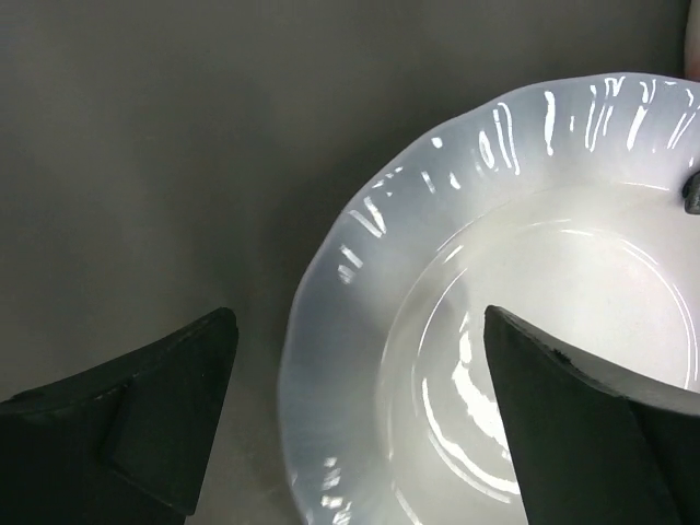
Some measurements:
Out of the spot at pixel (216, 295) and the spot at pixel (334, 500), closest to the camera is the spot at pixel (334, 500).
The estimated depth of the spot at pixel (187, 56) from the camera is sixteen centimetres.
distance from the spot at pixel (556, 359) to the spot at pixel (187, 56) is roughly sixteen centimetres
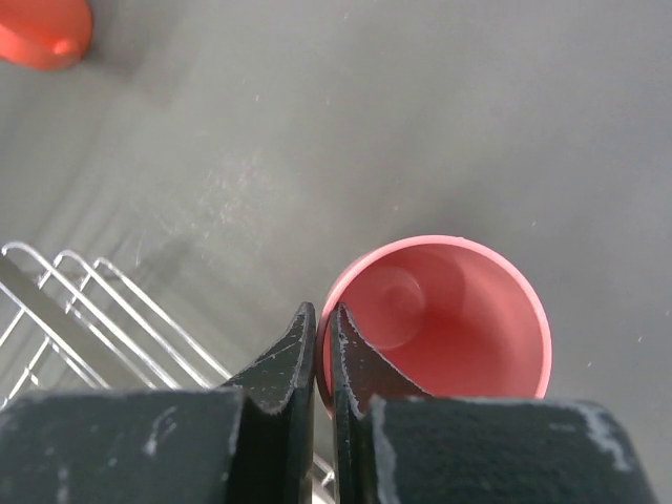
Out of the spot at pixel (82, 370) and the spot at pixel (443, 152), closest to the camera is the spot at pixel (443, 152).
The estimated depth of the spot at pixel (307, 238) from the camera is twenty-five centimetres.
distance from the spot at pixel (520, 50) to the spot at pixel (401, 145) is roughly eight centimetres
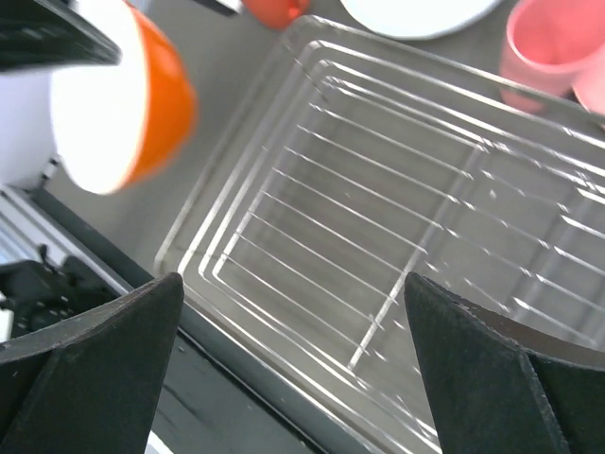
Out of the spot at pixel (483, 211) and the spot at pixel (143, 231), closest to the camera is the spot at pixel (483, 211).
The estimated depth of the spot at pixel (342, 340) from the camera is forty-two centimetres.
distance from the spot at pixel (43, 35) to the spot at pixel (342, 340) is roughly thirty-seven centimetres
